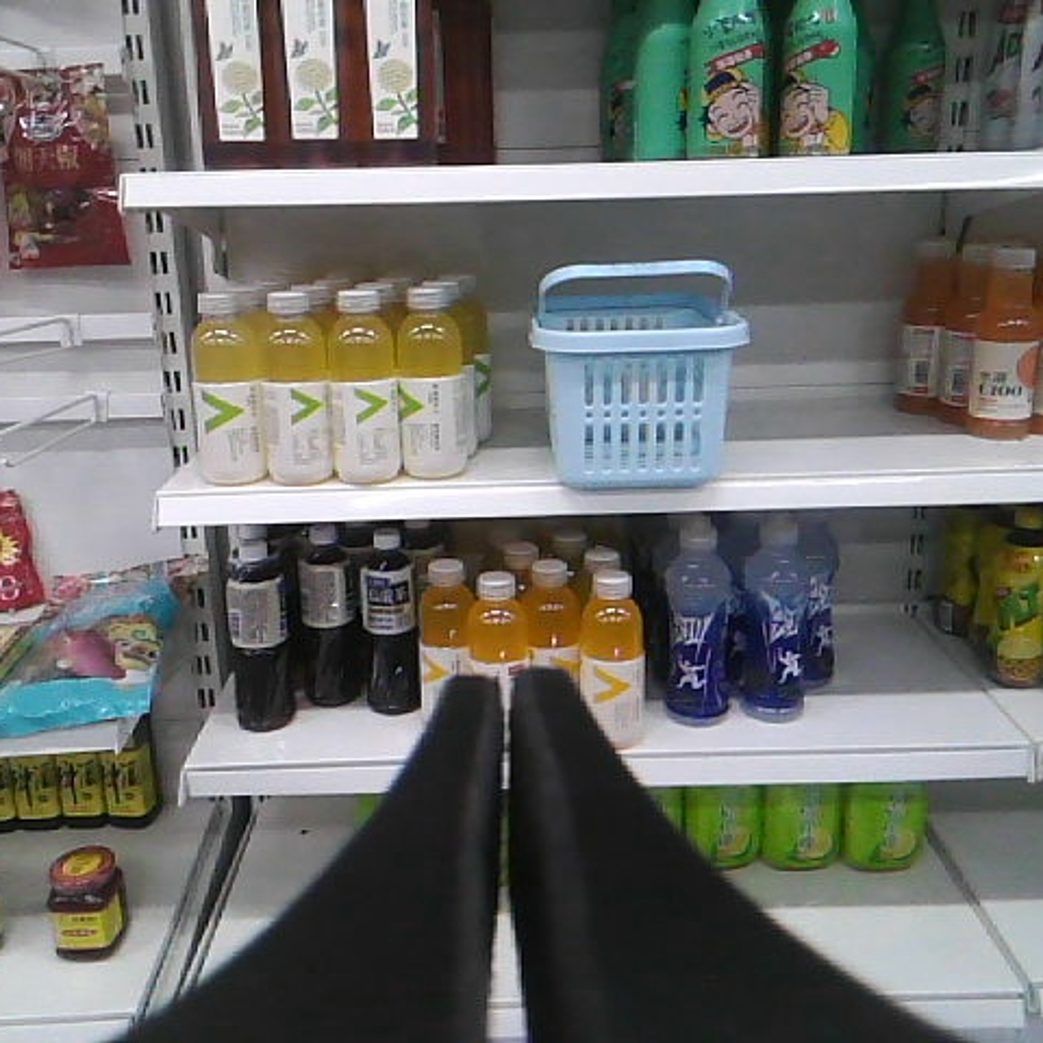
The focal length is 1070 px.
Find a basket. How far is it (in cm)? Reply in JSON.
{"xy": [635, 377], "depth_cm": 96.0}
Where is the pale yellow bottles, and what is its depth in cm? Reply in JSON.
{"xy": [342, 383], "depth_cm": 100.5}
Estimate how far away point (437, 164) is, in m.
1.02
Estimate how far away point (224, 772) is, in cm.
110.4
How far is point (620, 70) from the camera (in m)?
1.13
